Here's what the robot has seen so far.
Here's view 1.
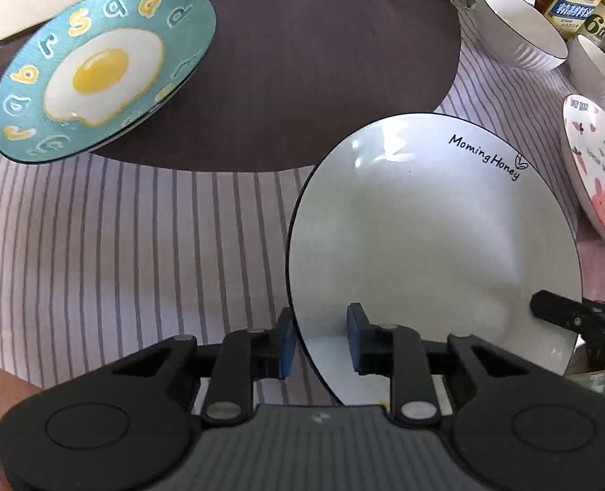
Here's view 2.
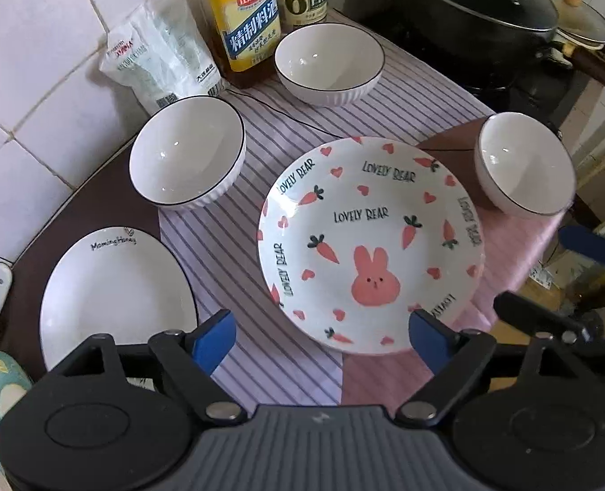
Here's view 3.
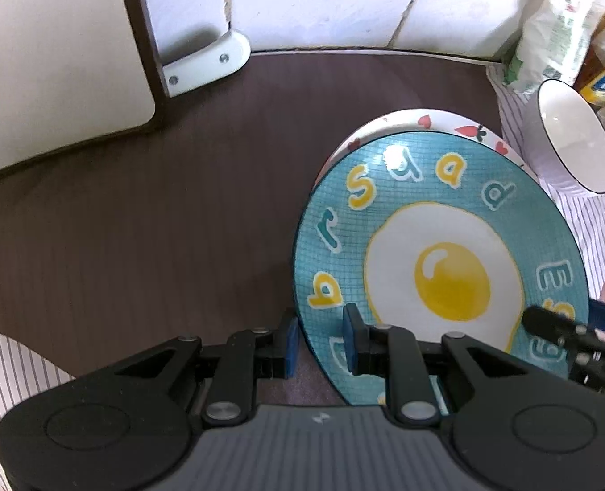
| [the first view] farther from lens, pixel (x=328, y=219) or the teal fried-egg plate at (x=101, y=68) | teal fried-egg plate at (x=101, y=68) |
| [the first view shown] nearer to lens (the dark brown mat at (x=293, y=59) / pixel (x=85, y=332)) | pixel (x=85, y=332) |
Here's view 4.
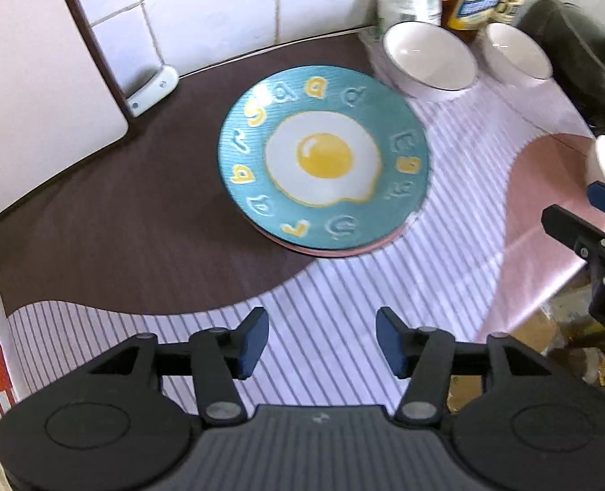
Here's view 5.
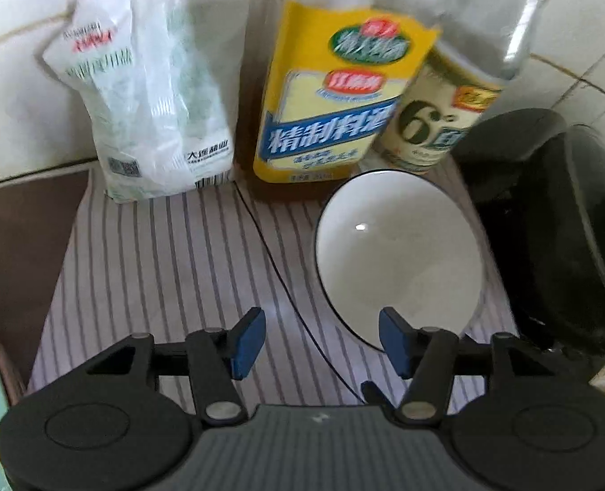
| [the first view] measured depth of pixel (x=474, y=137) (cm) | 19.0 |
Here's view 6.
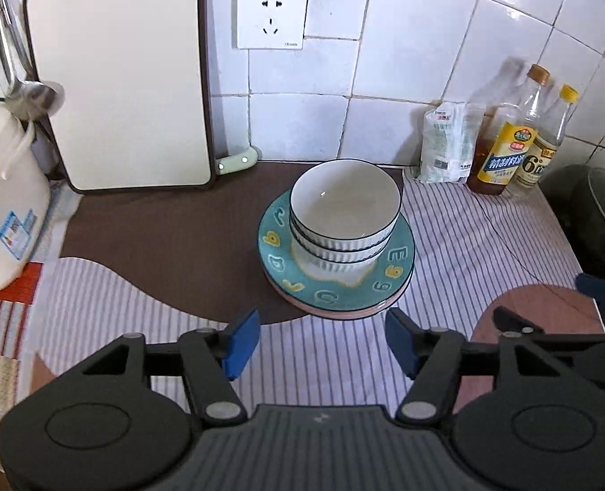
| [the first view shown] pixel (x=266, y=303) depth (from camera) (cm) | 17.1 |
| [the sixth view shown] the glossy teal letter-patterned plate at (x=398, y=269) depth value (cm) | 39.1 |
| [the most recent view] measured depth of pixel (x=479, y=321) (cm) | 39.7 |
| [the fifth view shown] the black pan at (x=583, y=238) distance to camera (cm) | 18.3 |
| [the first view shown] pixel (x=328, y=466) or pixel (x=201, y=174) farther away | pixel (x=201, y=174) |
